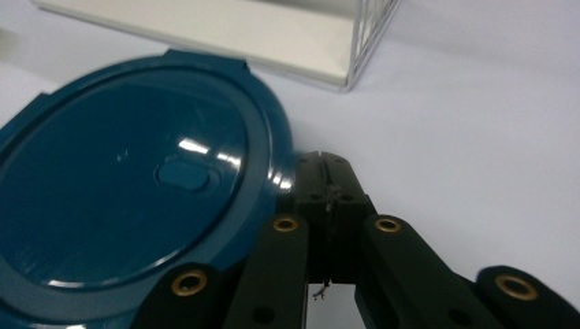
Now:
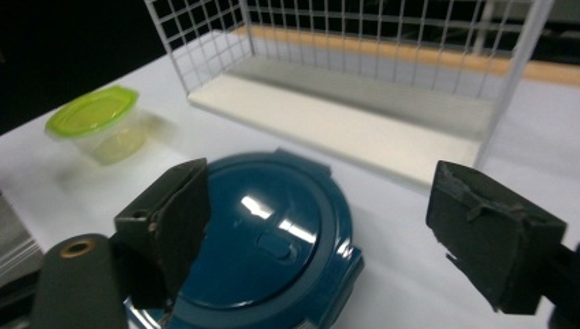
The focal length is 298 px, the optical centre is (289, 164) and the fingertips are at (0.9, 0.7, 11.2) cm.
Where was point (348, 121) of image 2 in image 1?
[235, 13]
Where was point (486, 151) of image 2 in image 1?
[380, 33]
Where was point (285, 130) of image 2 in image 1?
[164, 32]
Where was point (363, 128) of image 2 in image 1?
[251, 19]
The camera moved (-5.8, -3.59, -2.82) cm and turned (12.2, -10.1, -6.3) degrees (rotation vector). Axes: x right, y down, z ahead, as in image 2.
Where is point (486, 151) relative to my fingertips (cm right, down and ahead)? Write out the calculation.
In image 1: (380, 33)
Lens distortion: small
With the camera's turn undone = (380, 33) rotated by (-12.2, 10.1, 6.3) degrees = (444, 110)
Shift in x = 444 - 486 = -42 px
Pixels from centre = 444 - 289 = 155 px
Depth = (focal length * move right - pixels from centre * move ahead) / shift = (298 * (-5.8) - 155 * (-2.82)) / (-42) = (-1728.4 - (-437.1)) / (-42) = -1291.3 / (-42) = 30.7 cm
Right of the camera ~ 20.5 cm
Down from the camera ~ -1.3 cm
From the fingertips = (right, down, depth) - fingertips = (20.5, -1.3, 30.7) - (0.9, 0.7, 11.2) = (19.6, -2.0, 19.5) cm
Would the fingertips close on that exact spot? no
